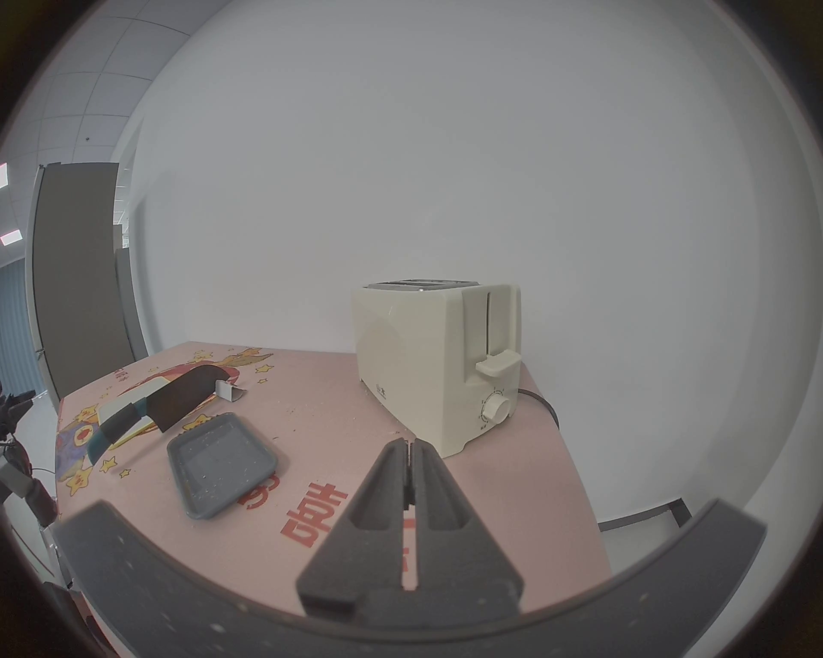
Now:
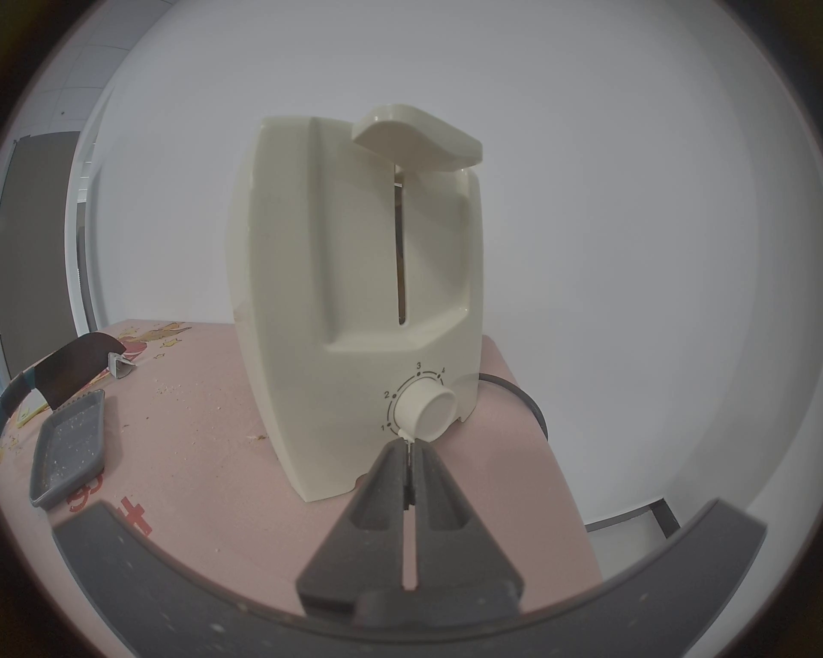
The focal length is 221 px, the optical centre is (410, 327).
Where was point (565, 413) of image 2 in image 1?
[582, 417]
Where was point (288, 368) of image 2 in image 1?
[453, 393]
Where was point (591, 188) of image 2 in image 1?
[598, 242]
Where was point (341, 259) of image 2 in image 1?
[470, 348]
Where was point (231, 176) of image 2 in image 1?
[309, 232]
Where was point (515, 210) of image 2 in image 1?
[539, 266]
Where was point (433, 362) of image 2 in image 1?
[499, 385]
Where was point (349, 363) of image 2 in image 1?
[472, 389]
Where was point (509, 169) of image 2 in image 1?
[535, 235]
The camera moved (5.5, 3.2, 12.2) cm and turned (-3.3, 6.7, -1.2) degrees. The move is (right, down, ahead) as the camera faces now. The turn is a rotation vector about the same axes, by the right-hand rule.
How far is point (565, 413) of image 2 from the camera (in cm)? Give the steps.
In image 1: (582, 417)
Lens distortion: too large to triangulate
Estimated depth: about 36.1 cm
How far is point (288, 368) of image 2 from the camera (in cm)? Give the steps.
In image 1: (453, 393)
Lens distortion: too large to triangulate
Estimated depth: about 6.7 cm
